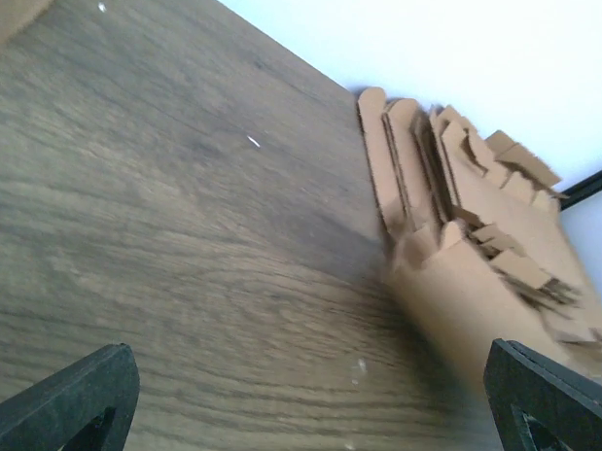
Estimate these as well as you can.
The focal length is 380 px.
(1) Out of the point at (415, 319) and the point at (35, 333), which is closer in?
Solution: the point at (35, 333)
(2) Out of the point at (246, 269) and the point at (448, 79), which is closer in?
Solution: the point at (246, 269)
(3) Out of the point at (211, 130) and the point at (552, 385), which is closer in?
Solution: the point at (552, 385)
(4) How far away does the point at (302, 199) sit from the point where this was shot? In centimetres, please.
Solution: 38.3 cm
